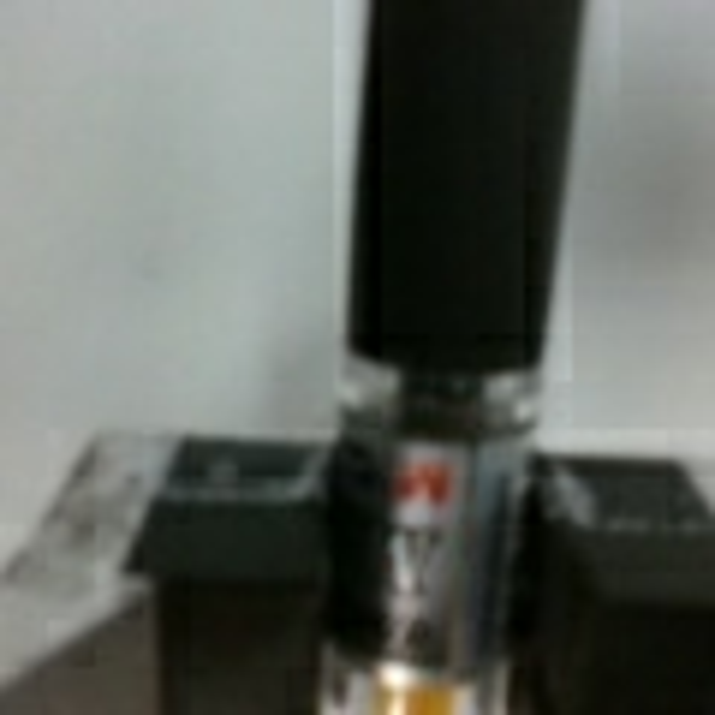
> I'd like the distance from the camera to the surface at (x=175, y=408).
Approximately 11.5cm.
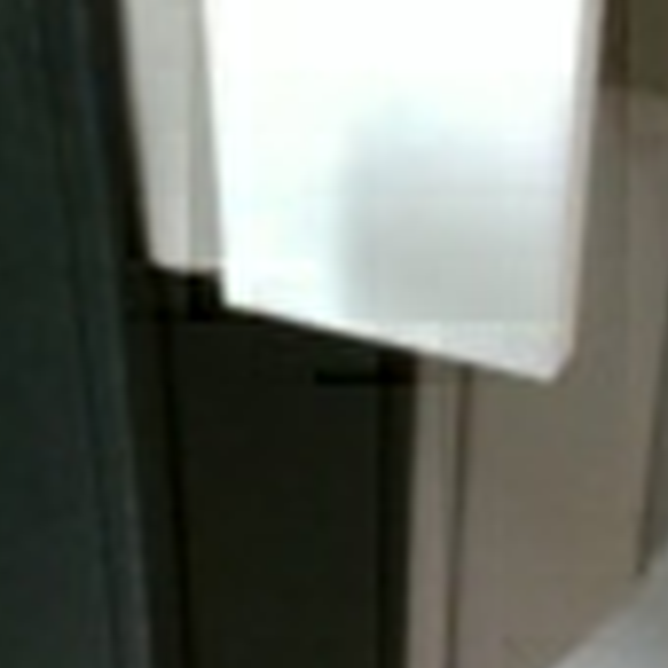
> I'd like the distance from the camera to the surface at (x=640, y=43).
Approximately 14.9cm.
